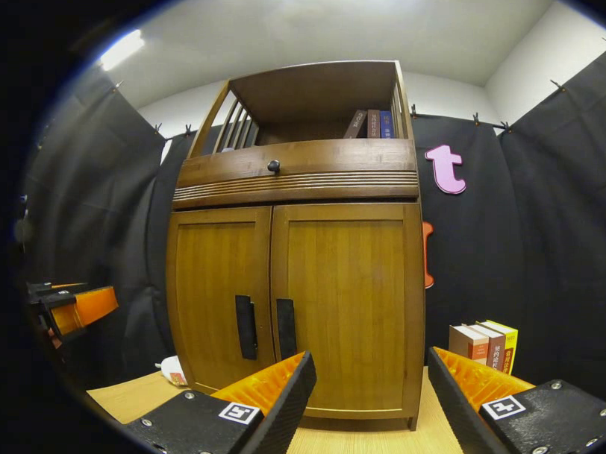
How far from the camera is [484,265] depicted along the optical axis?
818mm

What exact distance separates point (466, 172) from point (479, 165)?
102mm

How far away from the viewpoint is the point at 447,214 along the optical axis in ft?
3.049

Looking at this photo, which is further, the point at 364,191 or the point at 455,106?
the point at 455,106

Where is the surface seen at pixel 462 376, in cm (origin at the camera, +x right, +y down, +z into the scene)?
(7.8, 9.2, 8.1)

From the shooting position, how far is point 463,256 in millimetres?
864

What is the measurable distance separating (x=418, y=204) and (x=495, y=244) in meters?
0.774

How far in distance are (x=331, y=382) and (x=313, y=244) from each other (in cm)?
33.1

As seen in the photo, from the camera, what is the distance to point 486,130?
961mm

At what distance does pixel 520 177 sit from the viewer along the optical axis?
2.626ft

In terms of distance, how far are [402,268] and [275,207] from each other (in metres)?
0.289

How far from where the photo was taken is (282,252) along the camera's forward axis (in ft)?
1.565

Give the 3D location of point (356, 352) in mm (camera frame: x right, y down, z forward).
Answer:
(89, 276, 394)

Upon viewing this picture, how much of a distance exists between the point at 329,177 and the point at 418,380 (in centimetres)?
51.8

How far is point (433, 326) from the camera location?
2.743 feet

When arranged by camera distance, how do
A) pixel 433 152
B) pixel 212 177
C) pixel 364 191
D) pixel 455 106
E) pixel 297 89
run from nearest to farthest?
pixel 364 191
pixel 212 177
pixel 297 89
pixel 433 152
pixel 455 106

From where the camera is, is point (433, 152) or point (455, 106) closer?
point (433, 152)

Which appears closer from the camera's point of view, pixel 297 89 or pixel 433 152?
pixel 297 89

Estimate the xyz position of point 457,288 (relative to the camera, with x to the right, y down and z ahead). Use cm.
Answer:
(65.7, 30.6, 83.9)

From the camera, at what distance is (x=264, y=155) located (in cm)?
54.9

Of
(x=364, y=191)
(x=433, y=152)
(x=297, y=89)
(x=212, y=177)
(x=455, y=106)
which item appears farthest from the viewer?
(x=455, y=106)

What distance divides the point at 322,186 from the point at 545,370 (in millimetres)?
1266

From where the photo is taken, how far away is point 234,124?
86.6 cm
